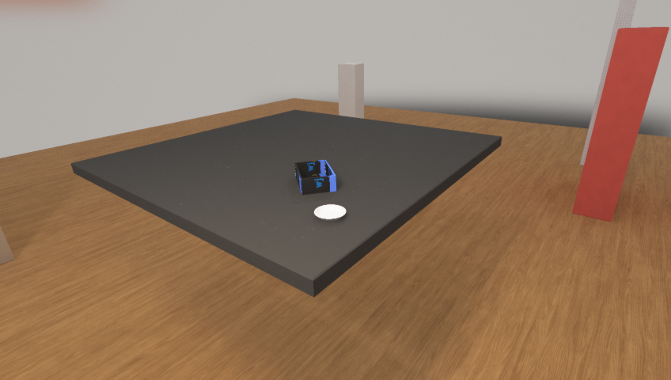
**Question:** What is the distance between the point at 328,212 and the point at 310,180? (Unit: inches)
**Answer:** approx. 3.8 inches

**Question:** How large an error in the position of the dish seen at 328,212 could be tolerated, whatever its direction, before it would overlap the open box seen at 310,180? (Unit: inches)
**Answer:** approx. 3.0 inches

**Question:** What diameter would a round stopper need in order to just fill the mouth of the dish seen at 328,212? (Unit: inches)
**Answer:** approx. 1.8 inches

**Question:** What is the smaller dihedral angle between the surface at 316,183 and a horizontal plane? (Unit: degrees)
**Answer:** approx. 90 deg

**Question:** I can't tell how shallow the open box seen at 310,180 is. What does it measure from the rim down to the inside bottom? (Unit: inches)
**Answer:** approx. 1.2 inches

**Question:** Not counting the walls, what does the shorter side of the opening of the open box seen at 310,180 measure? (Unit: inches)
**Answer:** approx. 2.5 inches

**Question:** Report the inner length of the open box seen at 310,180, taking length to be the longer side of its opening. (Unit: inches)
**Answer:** approx. 3.8 inches

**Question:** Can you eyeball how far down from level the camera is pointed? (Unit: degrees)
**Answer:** approx. 23 deg

